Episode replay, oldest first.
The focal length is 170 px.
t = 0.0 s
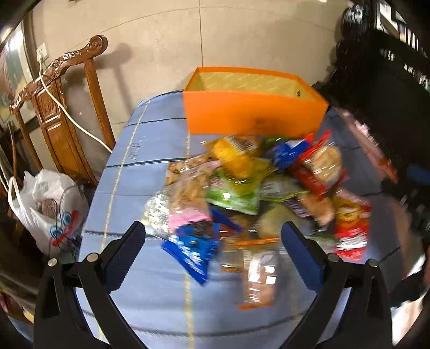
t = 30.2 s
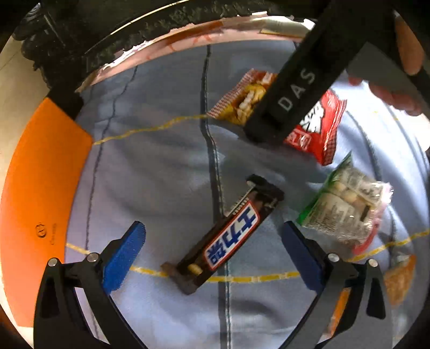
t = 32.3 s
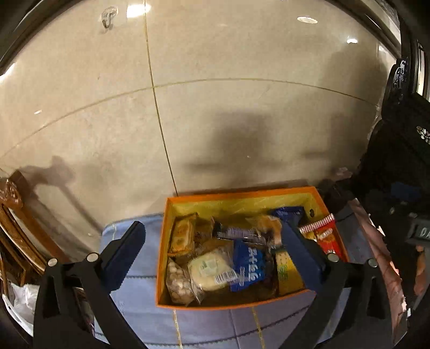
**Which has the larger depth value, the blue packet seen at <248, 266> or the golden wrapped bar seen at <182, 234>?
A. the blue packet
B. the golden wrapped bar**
B

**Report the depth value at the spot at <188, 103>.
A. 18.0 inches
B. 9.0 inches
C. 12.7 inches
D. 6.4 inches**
B

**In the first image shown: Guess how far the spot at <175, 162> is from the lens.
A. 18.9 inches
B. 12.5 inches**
B

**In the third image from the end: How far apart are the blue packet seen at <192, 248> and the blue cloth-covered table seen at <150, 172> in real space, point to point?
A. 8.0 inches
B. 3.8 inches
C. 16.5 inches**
A

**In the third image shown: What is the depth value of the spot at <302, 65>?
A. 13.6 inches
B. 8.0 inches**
B

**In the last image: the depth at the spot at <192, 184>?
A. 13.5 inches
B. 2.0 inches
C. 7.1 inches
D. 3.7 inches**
A

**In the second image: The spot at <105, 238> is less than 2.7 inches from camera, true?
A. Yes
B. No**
B

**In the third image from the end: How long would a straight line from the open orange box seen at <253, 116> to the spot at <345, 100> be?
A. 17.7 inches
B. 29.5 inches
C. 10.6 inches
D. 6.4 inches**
A

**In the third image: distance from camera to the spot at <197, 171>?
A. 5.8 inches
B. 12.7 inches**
B

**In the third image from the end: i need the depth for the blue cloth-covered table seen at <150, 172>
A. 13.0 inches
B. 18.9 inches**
A

